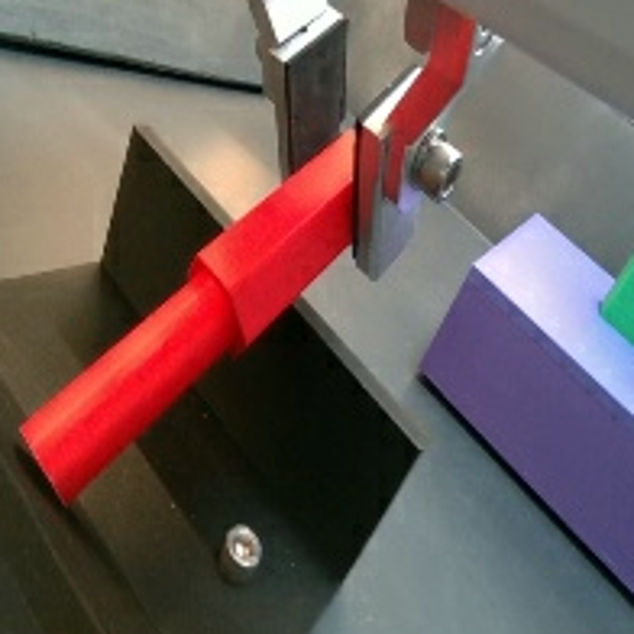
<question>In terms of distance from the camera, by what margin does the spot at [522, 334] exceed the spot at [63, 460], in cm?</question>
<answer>13 centimeters</answer>
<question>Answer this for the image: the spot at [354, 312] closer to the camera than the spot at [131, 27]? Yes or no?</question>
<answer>Yes</answer>
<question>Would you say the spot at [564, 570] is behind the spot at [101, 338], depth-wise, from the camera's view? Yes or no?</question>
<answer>Yes</answer>
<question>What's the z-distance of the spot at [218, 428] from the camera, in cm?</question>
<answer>16 centimeters</answer>
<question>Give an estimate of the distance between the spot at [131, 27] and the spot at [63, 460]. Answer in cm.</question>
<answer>29 centimeters</answer>
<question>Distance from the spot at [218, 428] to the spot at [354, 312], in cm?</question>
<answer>13 centimeters</answer>
